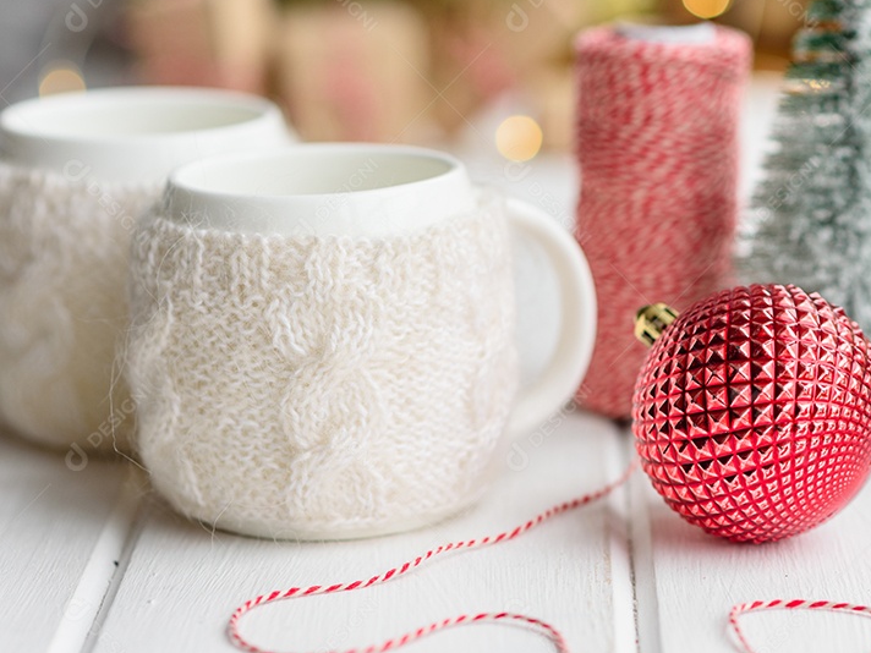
Would a 7.7 inches slot accommodate the white ceramic mug at [339, 338] widthwise?
=> yes
Would a 4 inches slot accommodate the red christmas ball ornament widthwise?
=> yes
Would a 3.7 inches slot accommodate the red and white twine spool widthwise?
=> yes
length the red and white twine spool please
I need it in inches. Digits only.
=> 4.5
